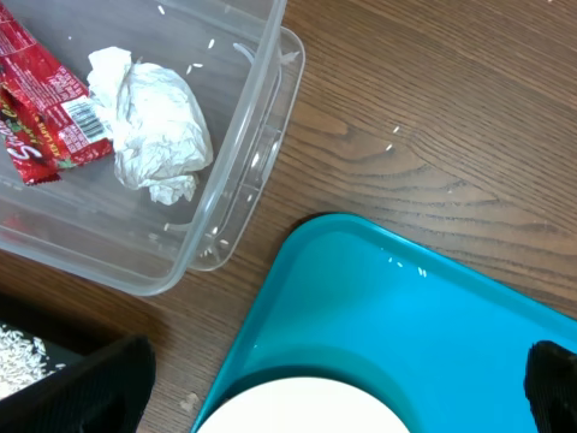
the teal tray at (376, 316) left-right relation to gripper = right
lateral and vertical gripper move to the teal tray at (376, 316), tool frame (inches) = right 1.1; down 5.2
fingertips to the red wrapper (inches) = 10.3
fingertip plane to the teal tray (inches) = 6.7
